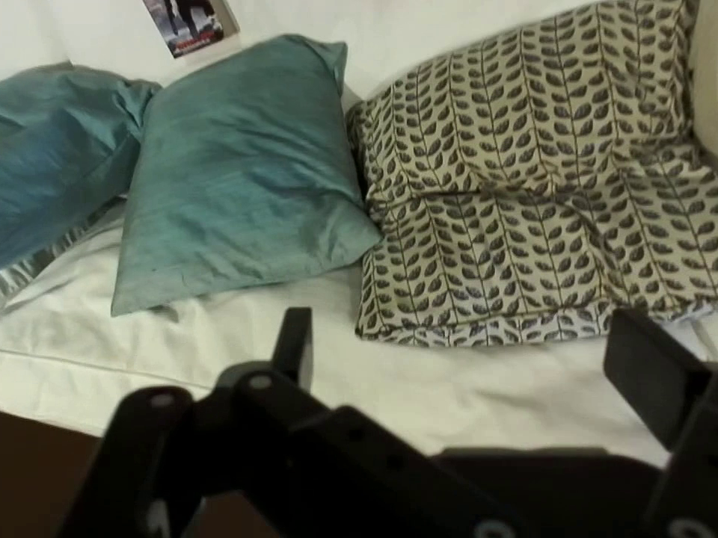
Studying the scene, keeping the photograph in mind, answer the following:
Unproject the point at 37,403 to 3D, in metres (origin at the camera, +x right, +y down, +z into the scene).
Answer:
(-0.476, 0.200, 0.808)

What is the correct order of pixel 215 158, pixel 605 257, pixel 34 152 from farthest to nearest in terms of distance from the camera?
1. pixel 34 152
2. pixel 215 158
3. pixel 605 257

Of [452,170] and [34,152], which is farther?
[34,152]

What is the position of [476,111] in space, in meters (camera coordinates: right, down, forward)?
(0.141, -0.189, 0.660)

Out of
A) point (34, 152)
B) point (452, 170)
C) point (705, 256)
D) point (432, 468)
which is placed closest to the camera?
point (432, 468)

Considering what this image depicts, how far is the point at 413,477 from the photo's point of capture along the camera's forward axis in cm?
8.0

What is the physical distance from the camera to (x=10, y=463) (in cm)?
188.3

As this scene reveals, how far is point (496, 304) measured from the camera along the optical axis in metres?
0.639

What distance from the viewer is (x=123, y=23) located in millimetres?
850

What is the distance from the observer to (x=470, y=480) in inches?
3.38

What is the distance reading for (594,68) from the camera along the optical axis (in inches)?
24.34

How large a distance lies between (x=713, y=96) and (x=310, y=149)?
0.468 metres

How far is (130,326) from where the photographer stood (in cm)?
77.8

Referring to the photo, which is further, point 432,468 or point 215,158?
point 215,158

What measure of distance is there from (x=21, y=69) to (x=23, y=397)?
0.582 m

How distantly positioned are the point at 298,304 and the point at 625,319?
598 millimetres

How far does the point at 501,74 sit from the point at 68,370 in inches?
27.87

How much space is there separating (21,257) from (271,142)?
40.6 cm

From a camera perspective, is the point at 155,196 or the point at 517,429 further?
the point at 155,196

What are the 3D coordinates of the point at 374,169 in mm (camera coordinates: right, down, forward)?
(21, -135, 747)

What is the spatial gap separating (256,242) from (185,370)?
0.207 metres

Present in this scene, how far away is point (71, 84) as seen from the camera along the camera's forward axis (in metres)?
0.875

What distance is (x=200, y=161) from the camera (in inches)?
29.18
